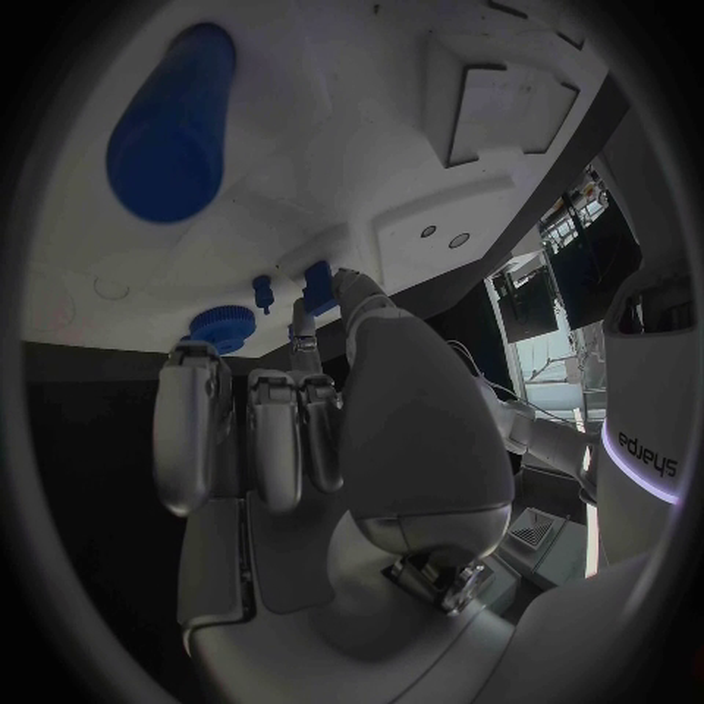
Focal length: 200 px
**Question:** How far away from the viewer does the small blue peg @ (x=316, y=282) sit in cm? Tell me briefly.
**Answer:** Estimated at 13.0 centimeters.

**Question:** How far is point (x=311, y=195) from me, looking through this camera in cm? Tell me briefly.
**Answer:** 8.4 centimeters, roughly.

**Question:** Of point (x=304, y=270) and point (x=387, y=172), is the latter farther from the camera? Write 1 for yes and 0 for no.
**Answer:** 0

**Question:** Quick one: depth of point (x=383, y=266) in cm? Tell me briefly.
**Answer:** Roughly 16.7 centimeters from the viewpoint.

**Question:** From where this photo was taken, how far away is point (x=213, y=316) in cm? Tell me briefly.
**Answer:** Close to 13.4 centimeters.

